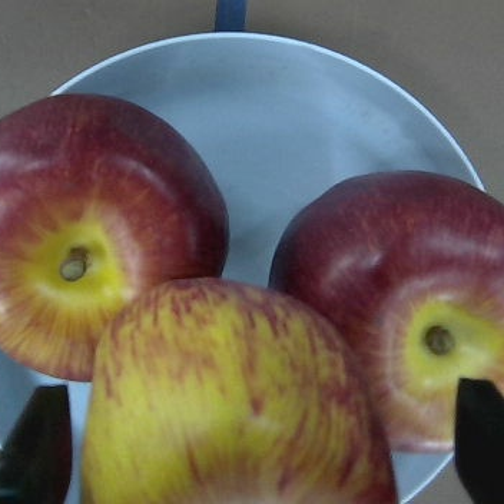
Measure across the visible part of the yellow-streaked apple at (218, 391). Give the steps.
Physical span ~ 5.2 cm
Edge pixels: (92, 391), (364, 391)
Span in pixels = 364 - 92 = 272 px
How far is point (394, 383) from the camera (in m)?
0.165
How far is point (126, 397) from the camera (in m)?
0.121
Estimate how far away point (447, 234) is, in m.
0.166
